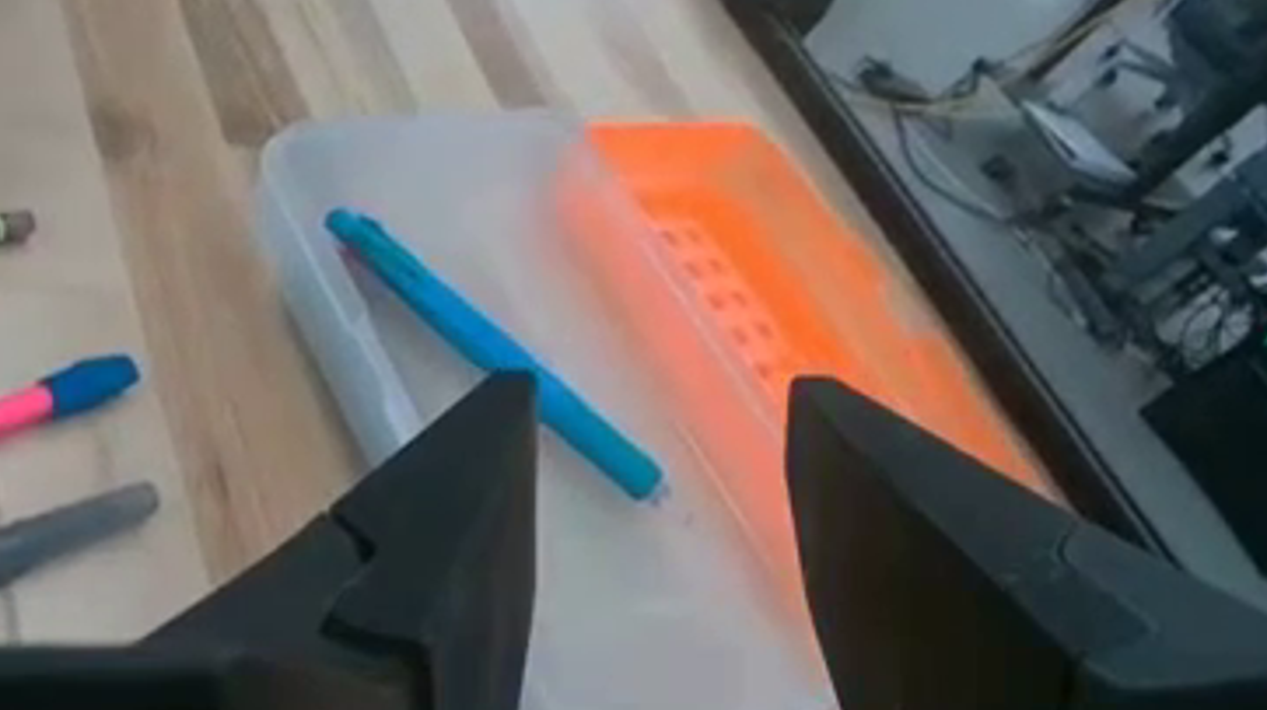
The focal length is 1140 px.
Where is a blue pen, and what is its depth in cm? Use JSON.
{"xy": [453, 316], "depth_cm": 35.7}
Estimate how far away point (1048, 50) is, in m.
3.423
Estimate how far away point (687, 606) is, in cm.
34.3
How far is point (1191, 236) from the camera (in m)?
2.946
